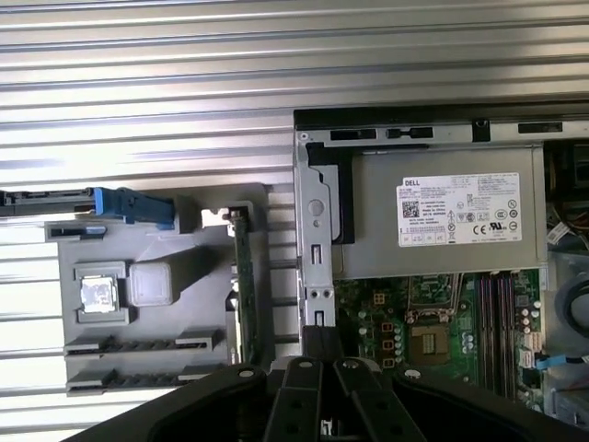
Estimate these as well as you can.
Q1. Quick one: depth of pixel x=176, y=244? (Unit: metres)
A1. 0.370 m

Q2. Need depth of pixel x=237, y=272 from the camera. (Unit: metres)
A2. 0.295 m

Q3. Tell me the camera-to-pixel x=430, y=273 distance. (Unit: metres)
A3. 0.224 m

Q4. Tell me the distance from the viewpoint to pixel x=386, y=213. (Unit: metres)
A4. 0.223 m

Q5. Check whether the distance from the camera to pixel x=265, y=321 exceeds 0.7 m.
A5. No

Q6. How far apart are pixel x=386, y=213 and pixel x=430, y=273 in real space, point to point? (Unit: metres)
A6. 0.046 m

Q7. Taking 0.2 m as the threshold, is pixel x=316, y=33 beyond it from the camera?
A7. Yes

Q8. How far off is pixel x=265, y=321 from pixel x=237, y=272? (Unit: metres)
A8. 0.104 m

